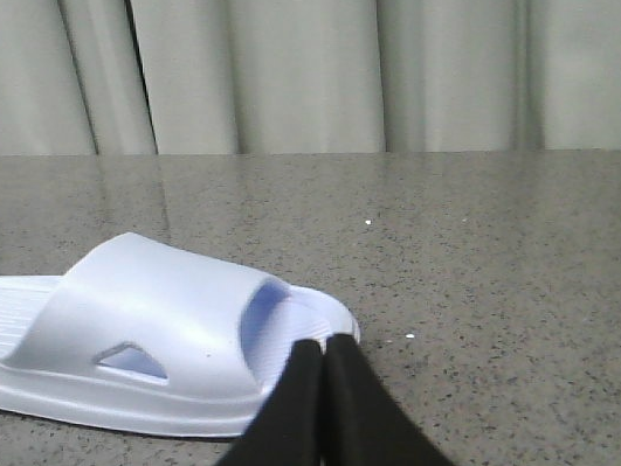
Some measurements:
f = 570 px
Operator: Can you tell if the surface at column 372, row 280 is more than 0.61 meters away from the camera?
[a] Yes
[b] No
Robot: b
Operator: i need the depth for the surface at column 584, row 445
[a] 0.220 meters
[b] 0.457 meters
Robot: a
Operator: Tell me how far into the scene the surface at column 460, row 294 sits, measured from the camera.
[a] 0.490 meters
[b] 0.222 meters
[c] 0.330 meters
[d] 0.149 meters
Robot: c
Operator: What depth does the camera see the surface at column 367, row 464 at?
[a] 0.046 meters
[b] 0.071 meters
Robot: b
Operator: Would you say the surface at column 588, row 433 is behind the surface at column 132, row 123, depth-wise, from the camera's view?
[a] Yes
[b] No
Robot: b
